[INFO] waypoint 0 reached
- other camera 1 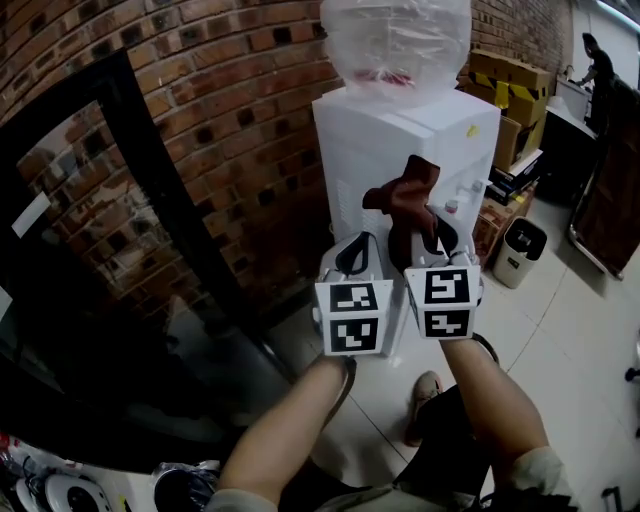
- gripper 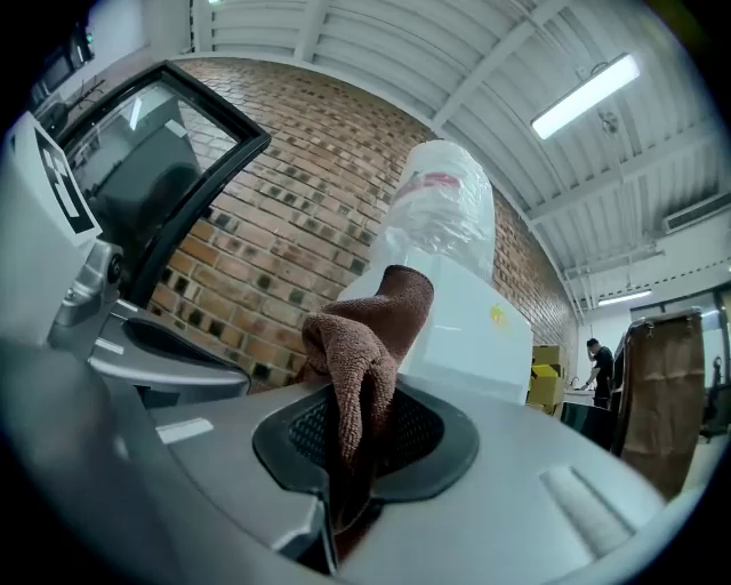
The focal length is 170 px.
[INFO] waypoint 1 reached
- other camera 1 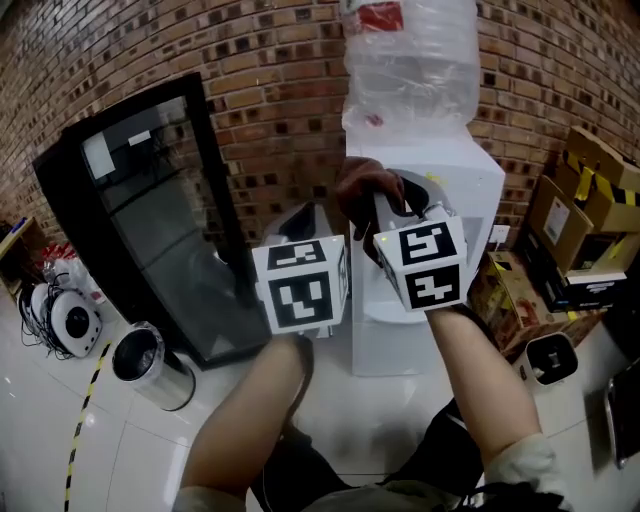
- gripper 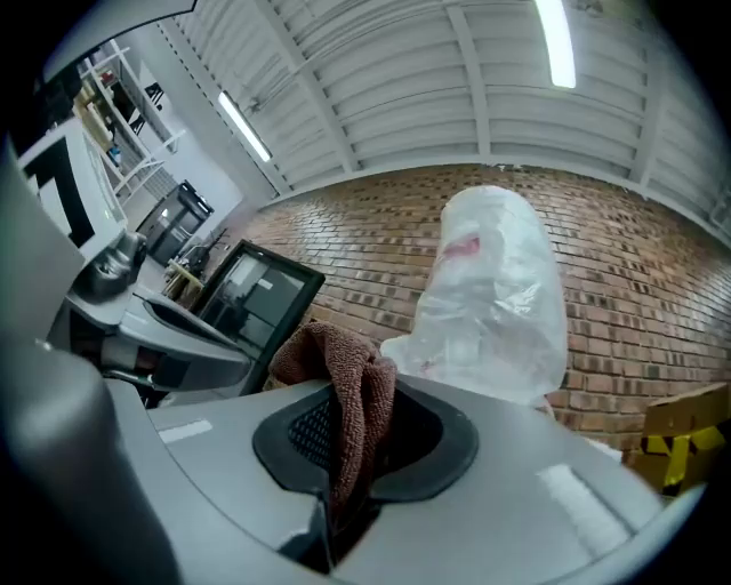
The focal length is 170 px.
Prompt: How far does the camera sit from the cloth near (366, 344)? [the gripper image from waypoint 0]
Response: 4 inches

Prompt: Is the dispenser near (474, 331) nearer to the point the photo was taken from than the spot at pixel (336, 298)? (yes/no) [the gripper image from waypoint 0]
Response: yes

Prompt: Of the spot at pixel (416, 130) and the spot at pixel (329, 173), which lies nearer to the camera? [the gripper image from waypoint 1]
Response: the spot at pixel (416, 130)

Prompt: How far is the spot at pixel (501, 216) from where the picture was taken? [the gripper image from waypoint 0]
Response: 47 inches

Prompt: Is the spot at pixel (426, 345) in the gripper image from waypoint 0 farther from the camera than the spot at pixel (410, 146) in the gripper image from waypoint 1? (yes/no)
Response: no

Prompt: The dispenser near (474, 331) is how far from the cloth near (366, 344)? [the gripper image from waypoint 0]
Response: 5 inches

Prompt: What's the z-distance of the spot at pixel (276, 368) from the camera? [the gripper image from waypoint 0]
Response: 17 inches

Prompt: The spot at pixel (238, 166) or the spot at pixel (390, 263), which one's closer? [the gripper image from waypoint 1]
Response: the spot at pixel (390, 263)

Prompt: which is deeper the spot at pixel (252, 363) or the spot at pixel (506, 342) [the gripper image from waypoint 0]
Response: the spot at pixel (252, 363)

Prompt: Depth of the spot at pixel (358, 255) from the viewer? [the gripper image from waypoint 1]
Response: 36 inches

